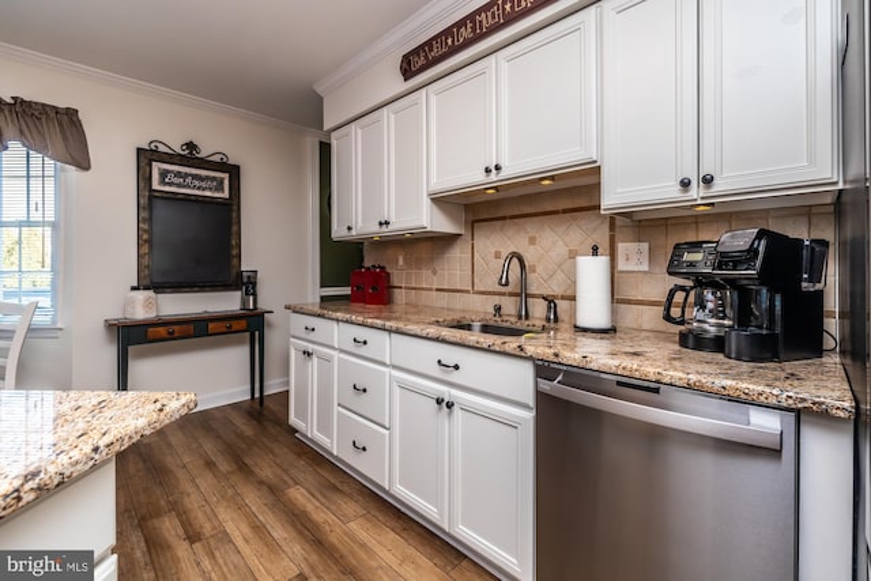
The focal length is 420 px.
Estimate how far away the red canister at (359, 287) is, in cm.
316.4
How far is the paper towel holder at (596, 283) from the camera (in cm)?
173.8
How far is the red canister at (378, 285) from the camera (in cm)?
305.5
